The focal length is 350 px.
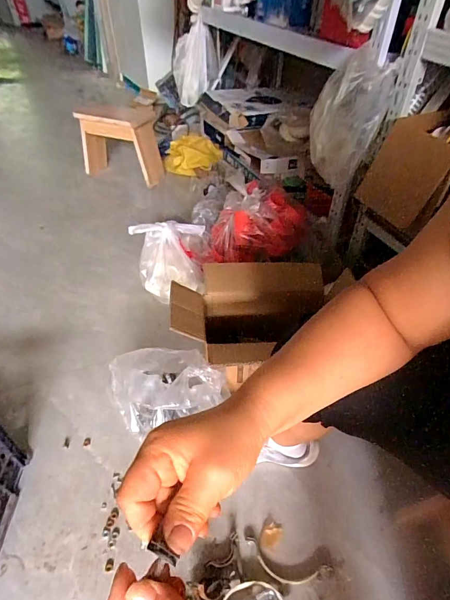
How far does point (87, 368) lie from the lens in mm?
926

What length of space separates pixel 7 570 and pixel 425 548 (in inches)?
30.26

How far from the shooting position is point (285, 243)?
116.6 centimetres

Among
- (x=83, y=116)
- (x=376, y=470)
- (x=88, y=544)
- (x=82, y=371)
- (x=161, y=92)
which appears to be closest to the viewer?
(x=88, y=544)

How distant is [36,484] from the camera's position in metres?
0.698

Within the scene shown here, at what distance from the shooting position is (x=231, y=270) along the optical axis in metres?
0.922

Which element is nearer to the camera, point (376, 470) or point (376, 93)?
point (376, 470)

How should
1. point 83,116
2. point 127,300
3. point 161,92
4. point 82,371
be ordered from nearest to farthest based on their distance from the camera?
point 82,371, point 127,300, point 83,116, point 161,92

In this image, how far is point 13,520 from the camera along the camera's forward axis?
64.9 cm

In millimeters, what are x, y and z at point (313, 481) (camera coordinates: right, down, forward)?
(191, 395, 689)

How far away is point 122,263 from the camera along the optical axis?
4.317ft

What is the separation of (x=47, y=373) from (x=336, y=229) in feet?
3.129

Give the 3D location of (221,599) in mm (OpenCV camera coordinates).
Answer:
(-8, 505, 516)

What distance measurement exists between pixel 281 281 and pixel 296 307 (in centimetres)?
8.2

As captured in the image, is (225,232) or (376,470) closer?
(376,470)

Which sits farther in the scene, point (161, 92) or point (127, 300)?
point (161, 92)

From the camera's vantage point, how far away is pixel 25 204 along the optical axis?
5.799 ft

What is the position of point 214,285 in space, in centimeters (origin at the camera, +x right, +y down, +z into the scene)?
(-2.2, -2.9, 89.7)

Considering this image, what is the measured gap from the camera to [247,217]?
1.113 metres

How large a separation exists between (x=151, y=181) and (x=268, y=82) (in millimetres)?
1052

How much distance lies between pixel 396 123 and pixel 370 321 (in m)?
0.896

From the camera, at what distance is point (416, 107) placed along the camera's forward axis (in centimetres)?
104.7

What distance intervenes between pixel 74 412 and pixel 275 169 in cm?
120.1
